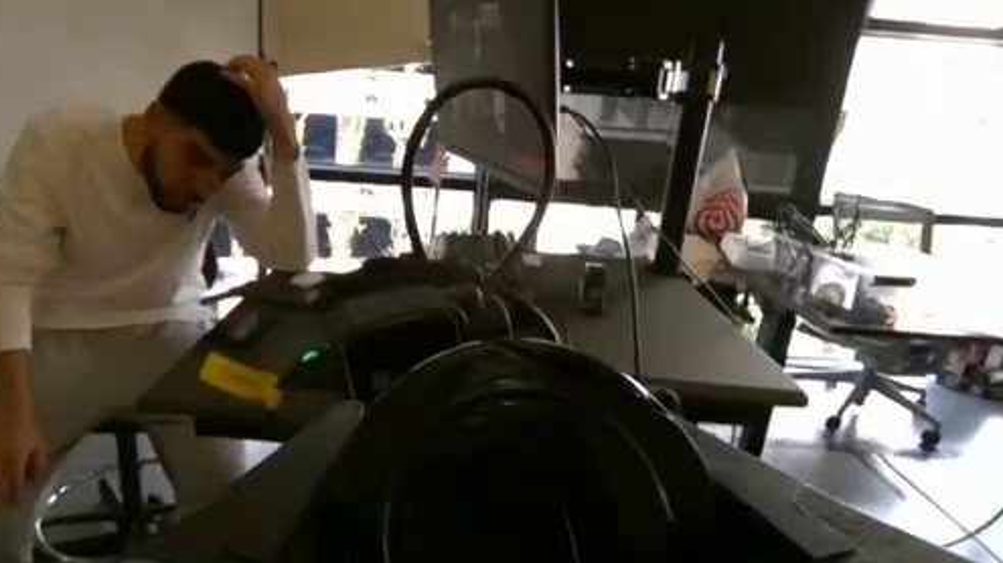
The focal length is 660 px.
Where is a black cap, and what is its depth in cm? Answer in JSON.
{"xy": [205, 100], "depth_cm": 97.8}
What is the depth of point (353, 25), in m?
2.43
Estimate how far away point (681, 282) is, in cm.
116.0
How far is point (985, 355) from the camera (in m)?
3.26
